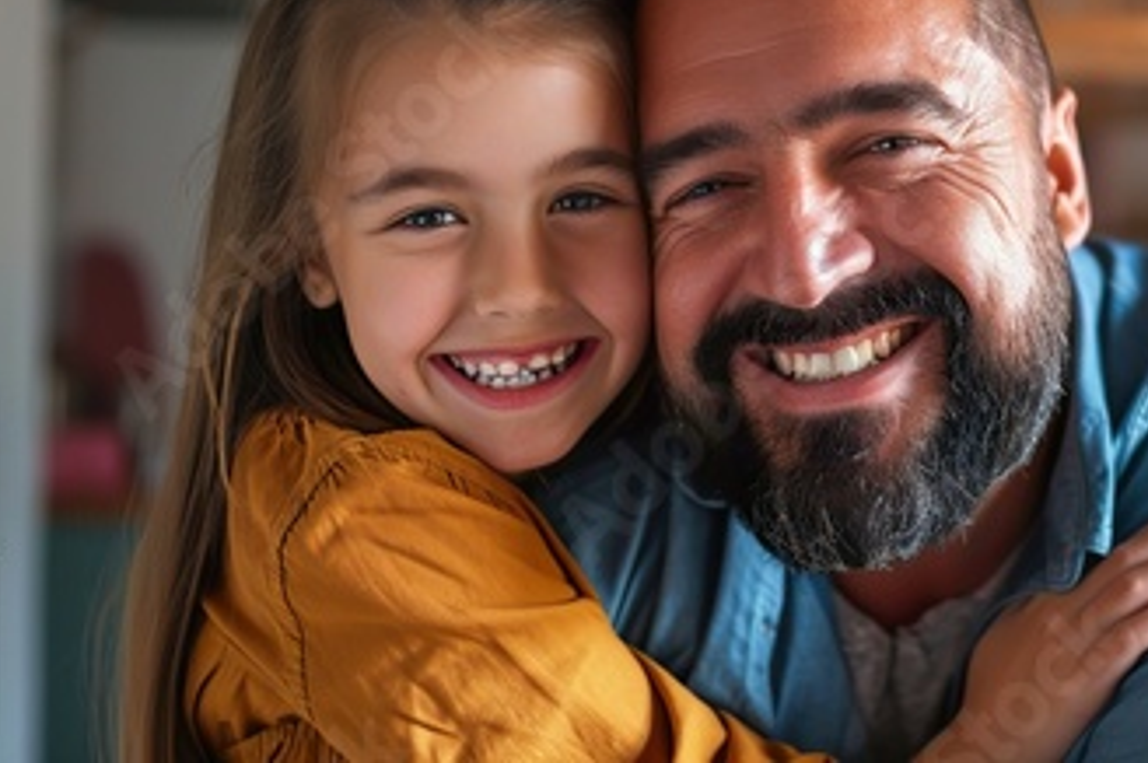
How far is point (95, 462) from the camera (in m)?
2.883
